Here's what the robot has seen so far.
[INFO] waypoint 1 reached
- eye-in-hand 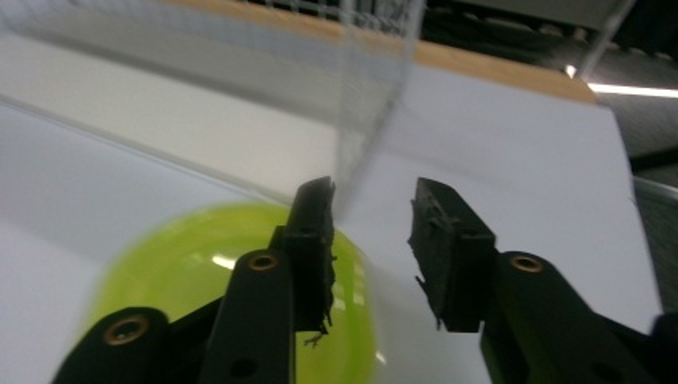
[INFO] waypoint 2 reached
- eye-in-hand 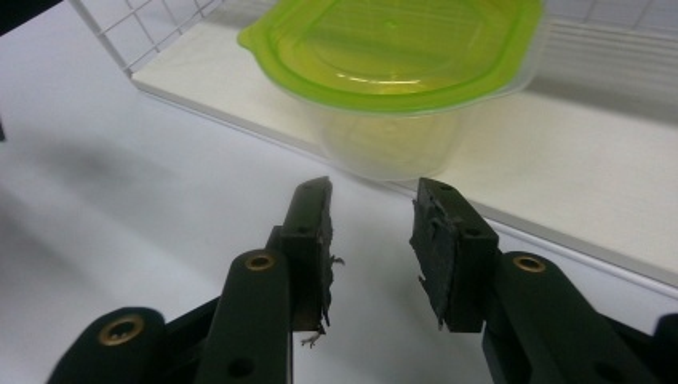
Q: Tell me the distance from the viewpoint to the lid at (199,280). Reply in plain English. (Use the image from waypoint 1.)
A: I'd estimate 20.2 cm.
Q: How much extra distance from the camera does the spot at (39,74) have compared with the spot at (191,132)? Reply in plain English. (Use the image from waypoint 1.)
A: Around 4.0 cm, I think.
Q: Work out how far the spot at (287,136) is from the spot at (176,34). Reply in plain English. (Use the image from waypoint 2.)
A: About 18.2 cm, straight-line.
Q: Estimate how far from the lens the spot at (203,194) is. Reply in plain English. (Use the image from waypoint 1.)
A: 24.5 cm or so.
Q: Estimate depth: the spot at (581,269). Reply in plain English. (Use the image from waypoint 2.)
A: I'd estimate 14.5 cm.
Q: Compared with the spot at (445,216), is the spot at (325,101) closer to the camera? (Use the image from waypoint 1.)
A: no
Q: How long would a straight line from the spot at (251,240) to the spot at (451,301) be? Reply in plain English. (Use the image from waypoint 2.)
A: 11.7 cm
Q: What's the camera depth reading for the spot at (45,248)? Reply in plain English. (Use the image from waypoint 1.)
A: I'd estimate 21.2 cm.
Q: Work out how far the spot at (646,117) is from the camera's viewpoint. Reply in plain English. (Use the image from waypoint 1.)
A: Approximately 144.9 cm.
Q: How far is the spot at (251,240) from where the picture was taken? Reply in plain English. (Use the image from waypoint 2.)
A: It's roughly 17.3 cm from the lens.
